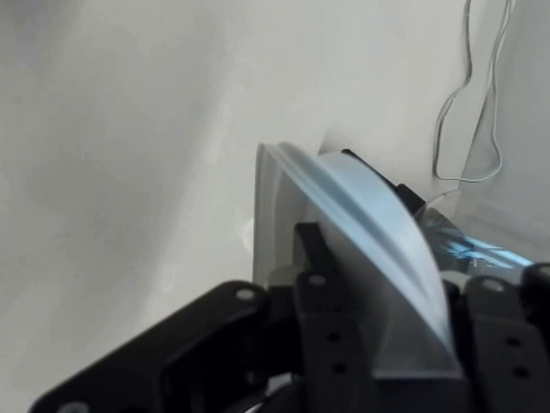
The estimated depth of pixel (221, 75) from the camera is 23 centimetres.
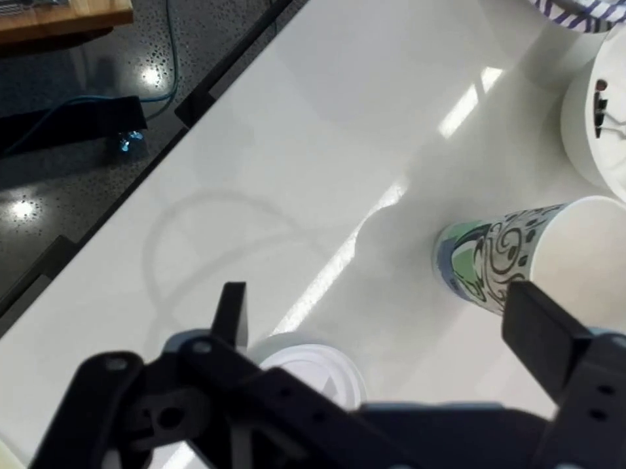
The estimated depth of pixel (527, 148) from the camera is 38 centimetres.
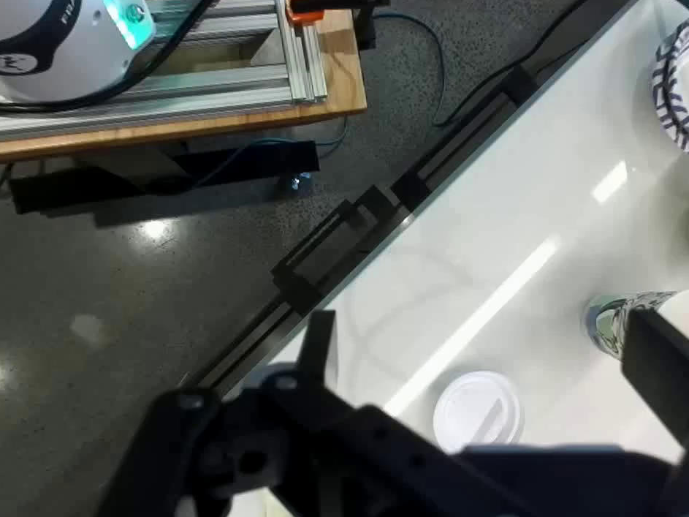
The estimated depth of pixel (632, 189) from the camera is 52 centimetres.
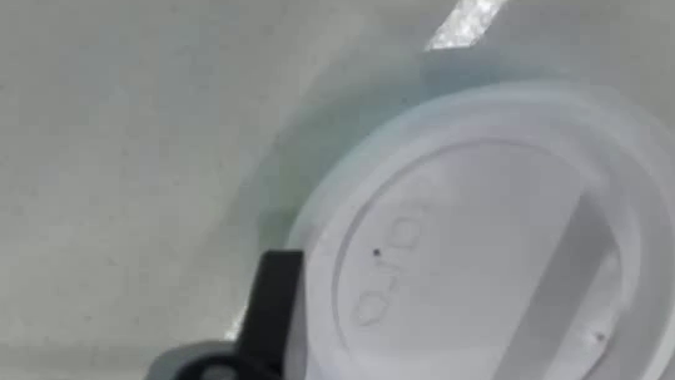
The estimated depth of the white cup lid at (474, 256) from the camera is 19 centimetres.
